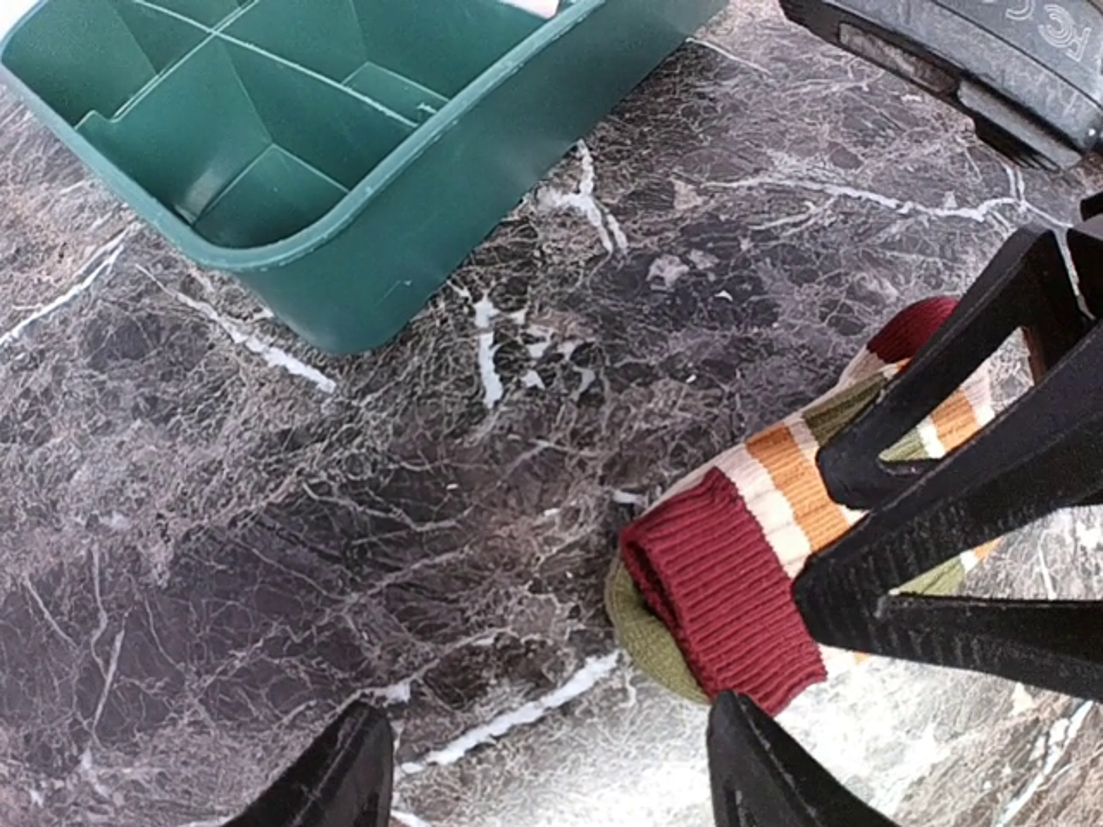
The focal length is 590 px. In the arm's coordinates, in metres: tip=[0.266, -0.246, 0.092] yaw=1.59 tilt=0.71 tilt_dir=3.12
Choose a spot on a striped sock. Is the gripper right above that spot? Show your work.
Striped sock: pixel (698, 602)
Where the gripper would land: (538, 666)
Offset right in the image ≈ 0.043 m
Offset up in the image ≈ 0.018 m
Image right, in the arm's axes = (cos(yaw), sin(yaw)) = (cos(1.59), sin(1.59)) = (-0.019, 1.000)
Image up, in the arm's axes = (-sin(yaw), cos(yaw)) = (-1.000, -0.019)
Move = offset right * image right + offset up * image up = 0.043 * (-0.019, 1.000) + 0.018 * (-1.000, -0.019) = (-0.019, 0.043) m
Target = tip + move = (0.266, -0.246) + (-0.019, 0.043) = (0.247, -0.203) m
Distance to move = sqrt((-0.019)^2 + 0.043^2) = 0.047 m
Lined up (within 0.02 m)? 0.047 >= 0.02, so no
